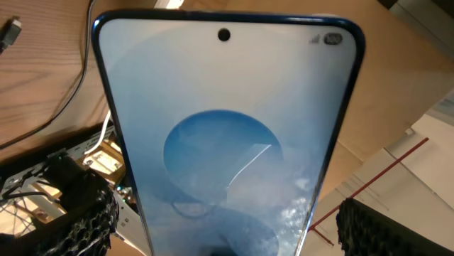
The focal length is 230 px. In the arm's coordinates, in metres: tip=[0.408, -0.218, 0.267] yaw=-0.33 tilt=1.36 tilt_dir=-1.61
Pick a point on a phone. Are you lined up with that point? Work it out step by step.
Phone: pixel (229, 84)
Going straight down, the gripper lands at: (218, 204)
Error right in the picture ≈ 0.040 m
Error up in the picture ≈ 0.020 m
Picture right, in the arm's axes = (cos(yaw), sin(yaw)) = (cos(-0.33), sin(-0.33)) = (0.946, -0.324)
Picture up, in the arm's axes = (-sin(yaw), cos(yaw)) = (0.324, 0.946)
Move = error right · picture right + error up · picture up = 0.040 · (0.946, -0.324) + 0.020 · (0.324, 0.946) = (0.044, 0.006) m
Goal = tip + move = (0.408, -0.218) + (0.044, 0.006) = (0.452, -0.212) m
Length of the move = √(0.044² + 0.006²) = 0.044 m
Lined up (within 0.02 m)? 0.044 ≥ 0.02, so no
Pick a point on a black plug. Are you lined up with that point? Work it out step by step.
Black plug: pixel (11, 29)
Going straight down, the gripper lands at: (218, 204)
Error right in the picture ≈ -0.044 m
Error up in the picture ≈ -0.177 m (as if seen from straight overhead; perspective puts the point's pixel above the landing spot)
Picture right, in the arm's axes = (cos(yaw), sin(yaw)) = (cos(-0.33), sin(-0.33)) = (0.946, -0.324)
Picture up, in the arm's axes = (-sin(yaw), cos(yaw)) = (0.324, 0.946)
Move = error right · picture right + error up · picture up = -0.044 · (0.946, -0.324) + (-0.177) · (0.324, 0.946) = (-0.099, -0.153) m
Goal = tip + move = (0.408, -0.218) + (-0.099, -0.153) = (0.309, -0.371) m
Length of the move = √((-0.099)² + (-0.153)²) = 0.182 m
Lined up (within 0.02 m)? 0.182 ≥ 0.02, so no
